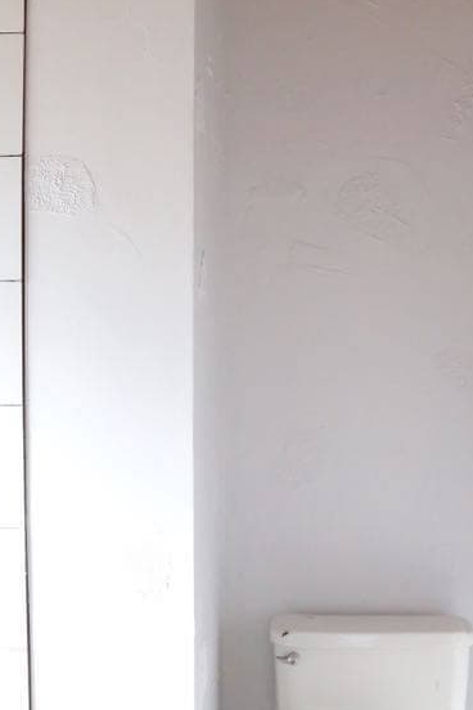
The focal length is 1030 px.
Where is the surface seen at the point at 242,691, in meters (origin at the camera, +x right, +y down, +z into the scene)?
(0.01, 0.83, 2.56)

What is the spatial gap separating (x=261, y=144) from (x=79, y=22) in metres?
0.66

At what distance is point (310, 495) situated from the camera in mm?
2522

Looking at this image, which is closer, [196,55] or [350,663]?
[196,55]

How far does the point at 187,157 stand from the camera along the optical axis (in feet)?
6.31

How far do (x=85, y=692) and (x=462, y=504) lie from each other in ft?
3.32

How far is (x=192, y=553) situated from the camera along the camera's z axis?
197 centimetres

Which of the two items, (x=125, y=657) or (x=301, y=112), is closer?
(x=125, y=657)

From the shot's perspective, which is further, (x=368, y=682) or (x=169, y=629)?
(x=368, y=682)

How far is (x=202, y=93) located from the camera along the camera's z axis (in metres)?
2.08

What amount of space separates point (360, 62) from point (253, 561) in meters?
1.23

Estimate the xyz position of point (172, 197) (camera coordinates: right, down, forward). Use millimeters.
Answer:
(-118, -294, 1931)

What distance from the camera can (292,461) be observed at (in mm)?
2519

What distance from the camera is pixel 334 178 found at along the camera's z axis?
2.47 m

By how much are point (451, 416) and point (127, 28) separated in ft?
3.87

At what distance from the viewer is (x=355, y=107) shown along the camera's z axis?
245 cm

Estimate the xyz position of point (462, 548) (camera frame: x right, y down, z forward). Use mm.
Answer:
(547, 469, 2493)

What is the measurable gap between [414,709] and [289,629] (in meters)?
0.33

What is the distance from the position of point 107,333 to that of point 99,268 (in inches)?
4.9

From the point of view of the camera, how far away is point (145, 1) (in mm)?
1925

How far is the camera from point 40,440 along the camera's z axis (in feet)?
6.51
